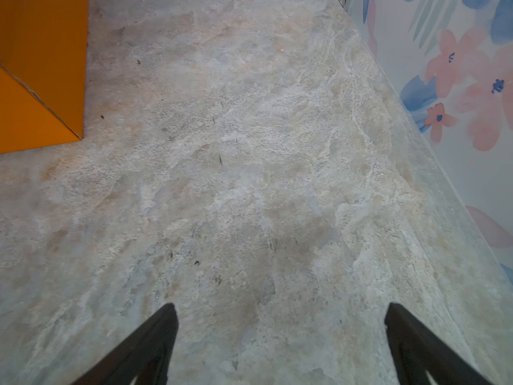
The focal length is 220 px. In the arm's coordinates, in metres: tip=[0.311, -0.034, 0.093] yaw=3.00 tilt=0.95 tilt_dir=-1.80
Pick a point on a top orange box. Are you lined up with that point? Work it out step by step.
Top orange box: pixel (39, 28)
Going straight down, the gripper lands at: (275, 315)
Gap right in the picture ≈ -0.210 m
Gap up in the picture ≈ 0.197 m
Picture right, in the arm's axes = (cos(yaw), sin(yaw)) = (cos(3.00), sin(3.00)) = (-0.990, 0.141)
Picture up, in the arm's axes = (-sin(yaw), cos(yaw)) = (-0.141, -0.990)
Move = gap right · picture right + gap up · picture up = -0.210 · (-0.990, 0.141) + 0.197 · (-0.141, -0.990) = (0.180, -0.225) m
New position = tip + move = (0.311, -0.034) + (0.180, -0.225) = (0.491, -0.259) m
Length of the move = √(0.180² + (-0.225)²) = 0.288 m
Lined up (within 0.02 m)? 0.288 ≥ 0.02, so no
